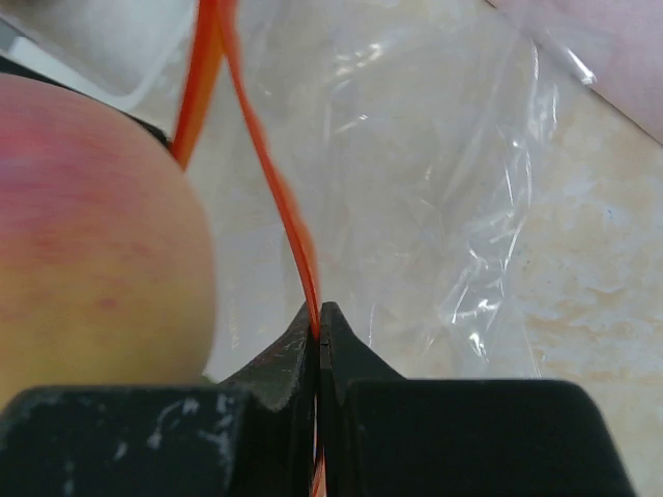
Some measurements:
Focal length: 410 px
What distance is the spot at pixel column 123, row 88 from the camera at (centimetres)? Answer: about 26.8 centimetres
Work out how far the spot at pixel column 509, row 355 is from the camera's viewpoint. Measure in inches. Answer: about 11.1 inches
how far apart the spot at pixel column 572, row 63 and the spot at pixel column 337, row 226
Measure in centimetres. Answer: about 18.3 centimetres
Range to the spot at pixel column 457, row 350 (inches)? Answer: about 11.1 inches
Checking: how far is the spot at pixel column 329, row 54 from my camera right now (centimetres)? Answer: about 27.0 centimetres
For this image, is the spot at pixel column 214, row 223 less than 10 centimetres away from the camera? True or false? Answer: false
